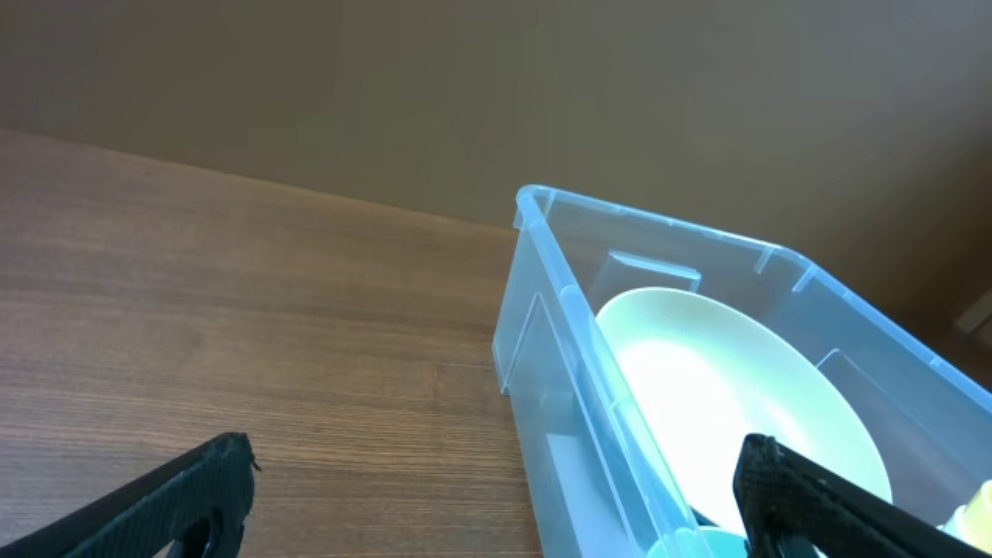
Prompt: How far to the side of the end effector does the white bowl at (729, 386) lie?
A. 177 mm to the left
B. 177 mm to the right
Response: B. 177 mm to the right

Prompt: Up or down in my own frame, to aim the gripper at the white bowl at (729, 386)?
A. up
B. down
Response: B. down

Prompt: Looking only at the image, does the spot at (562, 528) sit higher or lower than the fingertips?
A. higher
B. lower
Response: B. lower

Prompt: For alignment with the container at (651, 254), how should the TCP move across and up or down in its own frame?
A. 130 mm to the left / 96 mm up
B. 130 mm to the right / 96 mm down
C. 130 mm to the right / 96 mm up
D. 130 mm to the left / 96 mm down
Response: B. 130 mm to the right / 96 mm down

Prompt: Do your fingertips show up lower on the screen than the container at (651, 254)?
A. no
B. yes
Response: B. yes

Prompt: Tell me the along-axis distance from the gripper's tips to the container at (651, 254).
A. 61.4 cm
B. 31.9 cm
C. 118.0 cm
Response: B. 31.9 cm

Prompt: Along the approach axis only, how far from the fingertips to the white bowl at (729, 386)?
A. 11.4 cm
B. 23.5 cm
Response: B. 23.5 cm

